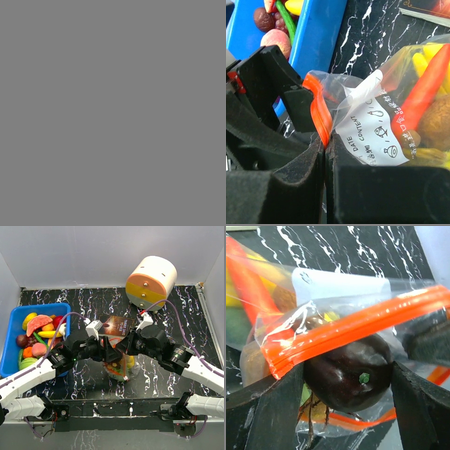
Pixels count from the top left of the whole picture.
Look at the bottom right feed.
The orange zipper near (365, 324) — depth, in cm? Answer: Seen from the camera, the orange zipper near (365, 324) lies at a depth of 9.2 cm.
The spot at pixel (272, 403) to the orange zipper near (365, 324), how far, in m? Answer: The distance from the spot at pixel (272, 403) to the orange zipper near (365, 324) is 0.054 m.
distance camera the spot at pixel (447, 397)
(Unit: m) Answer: The spot at pixel (447, 397) has a depth from the camera of 0.076 m.
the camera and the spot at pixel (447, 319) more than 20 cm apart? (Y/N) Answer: N
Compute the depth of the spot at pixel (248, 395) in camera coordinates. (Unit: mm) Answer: The estimated depth of the spot at pixel (248, 395) from the camera is 85 mm.
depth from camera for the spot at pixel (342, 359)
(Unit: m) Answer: The camera is separated from the spot at pixel (342, 359) by 0.118 m.
